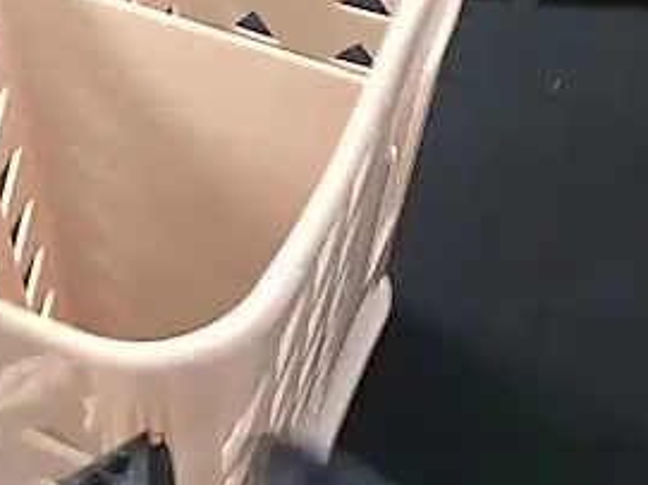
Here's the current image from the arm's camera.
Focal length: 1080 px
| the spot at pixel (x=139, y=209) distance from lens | 247 mm. |
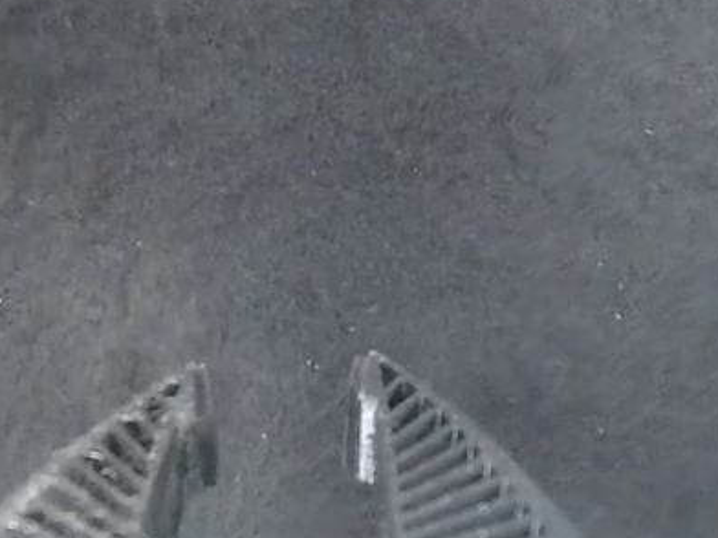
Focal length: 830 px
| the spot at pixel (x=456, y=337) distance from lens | 175 mm. |
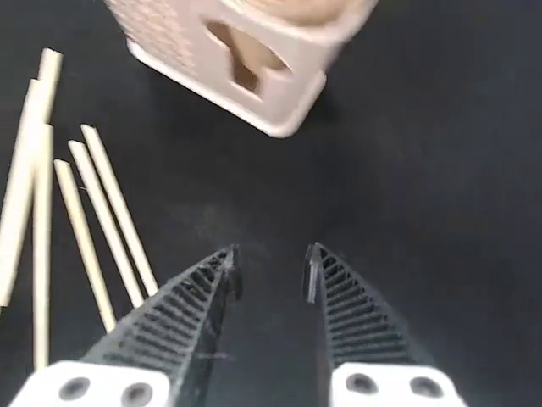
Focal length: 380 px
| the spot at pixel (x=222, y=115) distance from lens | 293 mm. |
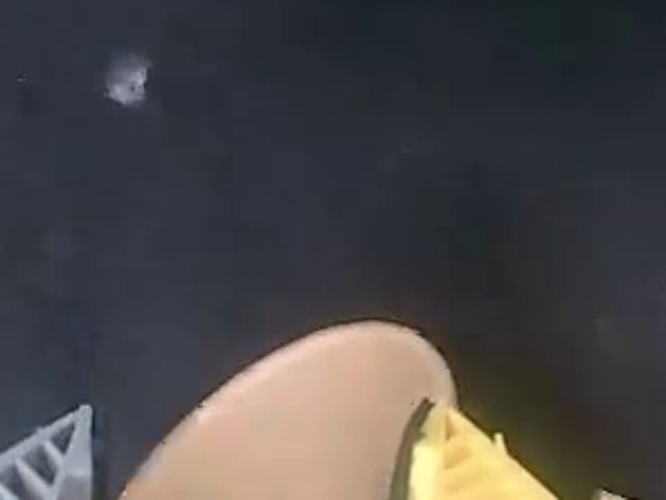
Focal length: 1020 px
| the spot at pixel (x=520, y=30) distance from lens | 182 mm. |
